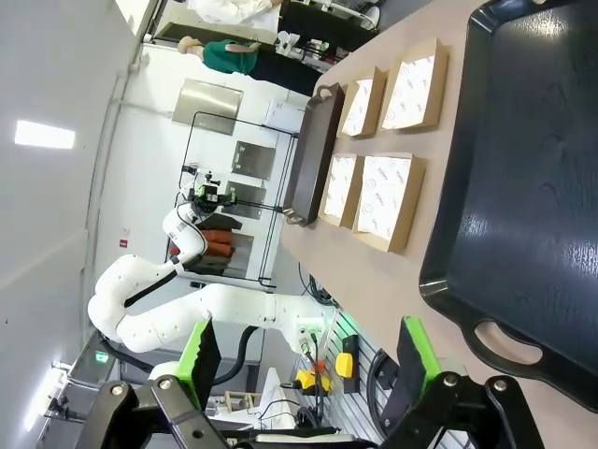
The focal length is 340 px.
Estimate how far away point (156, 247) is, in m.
4.158
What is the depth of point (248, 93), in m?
4.157
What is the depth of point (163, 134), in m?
3.959
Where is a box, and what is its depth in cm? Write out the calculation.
Pixel: (393, 177)
Edges: (378, 248), (397, 154)
Size in the image = sqrt((397 - 378)^2 + (248 - 154)^2) = 96 px
Physical size ≈ 14.7 cm
Distance = focal length * physical size / size in the image = 340 * 14.7 / 96 = 52.1 cm
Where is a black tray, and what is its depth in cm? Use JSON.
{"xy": [511, 259], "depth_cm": 28.6}
